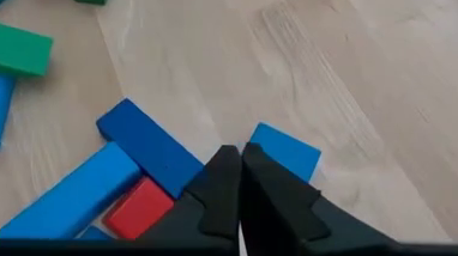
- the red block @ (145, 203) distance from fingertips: 9.9 centimetres
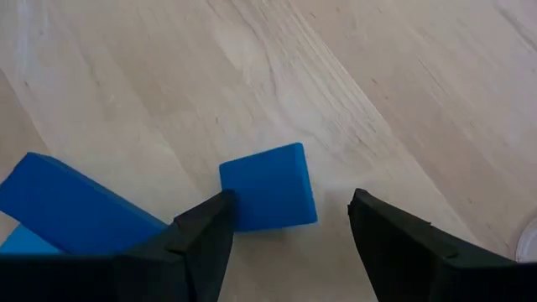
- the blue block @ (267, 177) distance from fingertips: 1.5 centimetres
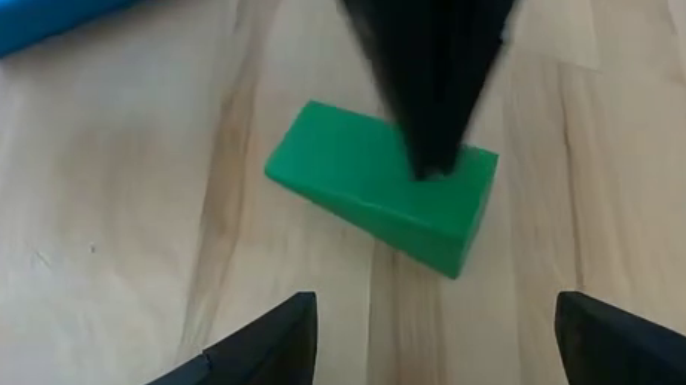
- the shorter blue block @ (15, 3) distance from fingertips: 12.8 centimetres
